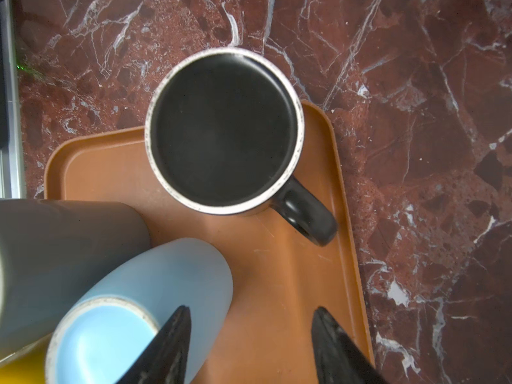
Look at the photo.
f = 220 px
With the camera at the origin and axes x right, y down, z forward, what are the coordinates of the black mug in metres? (-0.011, -0.030, 0.111)
